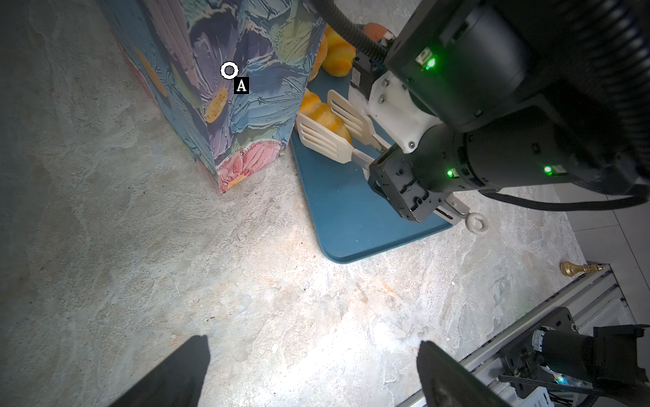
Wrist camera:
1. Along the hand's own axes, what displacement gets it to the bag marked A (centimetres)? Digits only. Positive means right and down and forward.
[-5.2, -10.0, +10.8]
